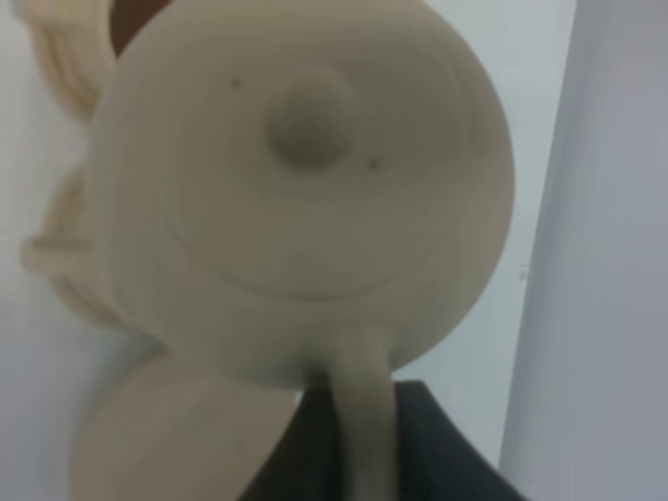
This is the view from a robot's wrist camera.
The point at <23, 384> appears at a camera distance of 26.0 centimeters.
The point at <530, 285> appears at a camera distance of 49.7 centimeters.
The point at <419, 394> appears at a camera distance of 11.2 centimeters.
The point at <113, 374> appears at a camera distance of 28.4 centimeters.
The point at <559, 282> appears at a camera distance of 48.4 centimeters.
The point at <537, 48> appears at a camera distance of 43.0 centimeters.
